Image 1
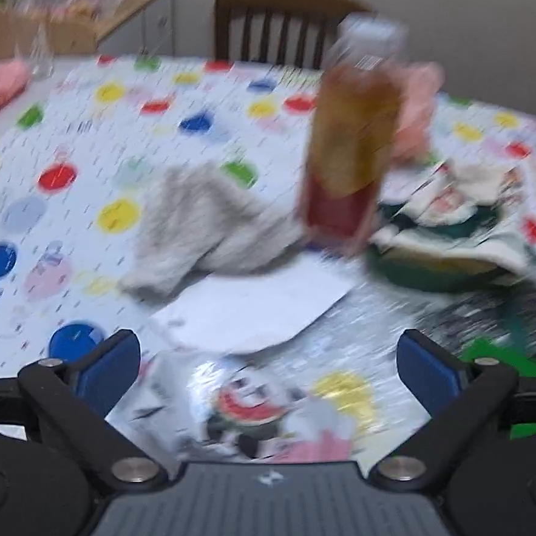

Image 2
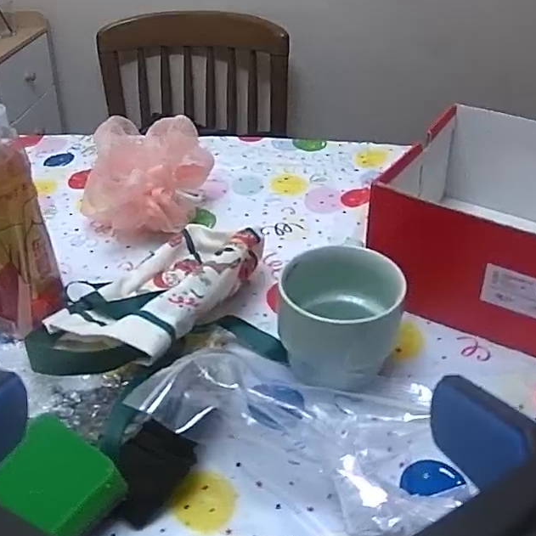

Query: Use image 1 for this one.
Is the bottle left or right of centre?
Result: Right
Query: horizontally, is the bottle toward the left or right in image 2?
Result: Left
